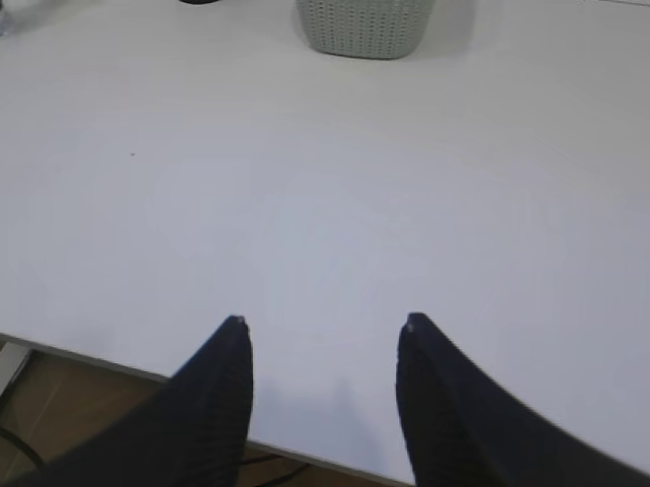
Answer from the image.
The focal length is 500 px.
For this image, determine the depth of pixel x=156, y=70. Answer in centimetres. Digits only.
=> 54.3
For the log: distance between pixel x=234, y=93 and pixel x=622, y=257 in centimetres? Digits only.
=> 38.2
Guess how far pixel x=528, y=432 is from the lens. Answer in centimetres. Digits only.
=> 7.1
